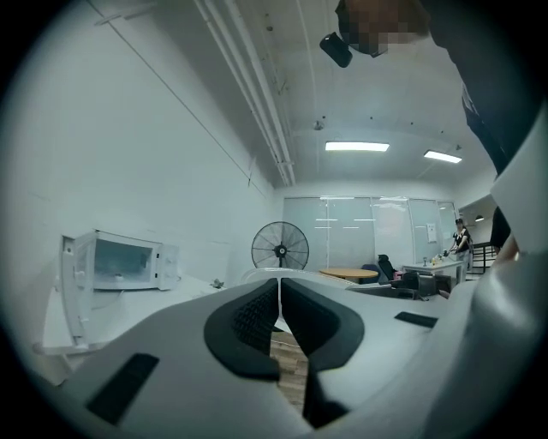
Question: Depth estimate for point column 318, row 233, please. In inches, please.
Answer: 103.1 inches

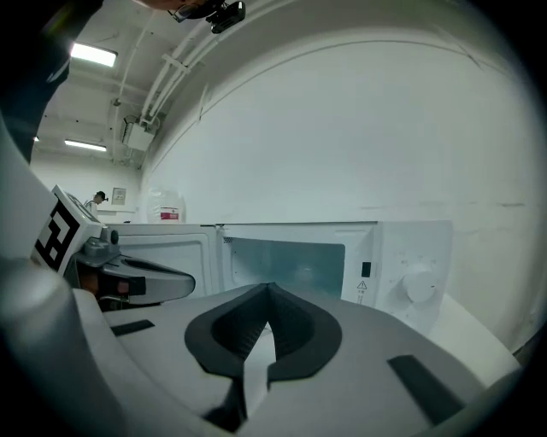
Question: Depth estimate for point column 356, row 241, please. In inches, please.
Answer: 6.1 inches

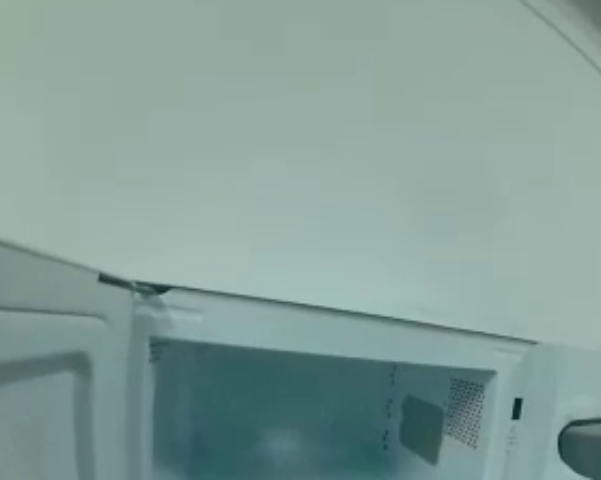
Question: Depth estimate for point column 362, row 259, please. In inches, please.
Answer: 20.7 inches

